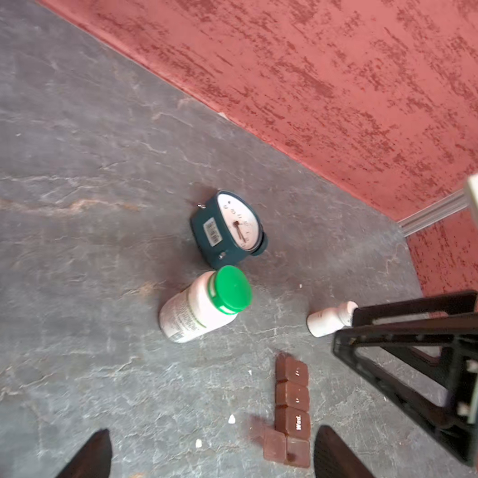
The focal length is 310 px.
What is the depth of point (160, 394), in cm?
31.2
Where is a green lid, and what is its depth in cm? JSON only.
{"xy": [230, 291], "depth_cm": 27.1}
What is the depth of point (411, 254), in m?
0.874
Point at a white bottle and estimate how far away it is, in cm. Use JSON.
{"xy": [202, 309], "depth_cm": 28.0}
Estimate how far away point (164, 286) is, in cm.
36.1
